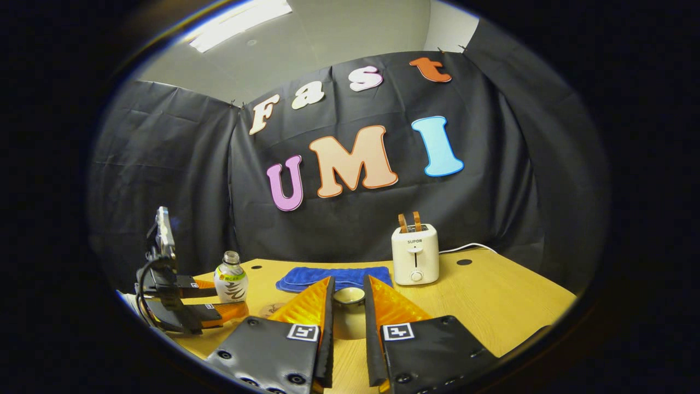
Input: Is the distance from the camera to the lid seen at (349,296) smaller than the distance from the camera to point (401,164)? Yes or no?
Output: yes
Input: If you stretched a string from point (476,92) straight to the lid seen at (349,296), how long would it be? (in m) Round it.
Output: roughly 1.03m
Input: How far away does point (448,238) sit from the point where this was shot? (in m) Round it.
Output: roughly 0.61m
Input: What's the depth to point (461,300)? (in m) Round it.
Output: roughly 0.27m
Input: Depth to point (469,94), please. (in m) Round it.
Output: roughly 0.55m
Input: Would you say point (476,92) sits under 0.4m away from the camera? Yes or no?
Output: no
